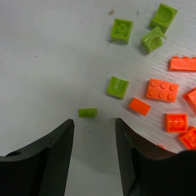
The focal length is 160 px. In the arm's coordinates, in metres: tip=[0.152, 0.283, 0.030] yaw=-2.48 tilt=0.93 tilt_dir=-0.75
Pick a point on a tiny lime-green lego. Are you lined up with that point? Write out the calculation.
Tiny lime-green lego: at (87, 112)
Spot straight below the gripper: (96, 121)
Offset right in the image ≈ -0.007 m
Offset up in the image ≈ 0.008 m
Image right, in the arm's axes = (cos(yaw), sin(yaw)) = (cos(-2.48), sin(-2.48)) = (-0.789, -0.614)
Image up, in the arm's axes = (-sin(yaw), cos(yaw)) = (0.614, -0.789)
Move = offset right * image right + offset up * image up = -0.007 * (-0.789, -0.614) + 0.008 * (0.614, -0.789) = (0.010, -0.002) m
New position = tip + move = (0.152, 0.283) + (0.010, -0.002) = (0.162, 0.281) m
Distance to move = sqrt(0.010^2 + (-0.002)^2) = 0.010 m
Lined up (within 0.02 m)? 0.010 < 0.02, so yes
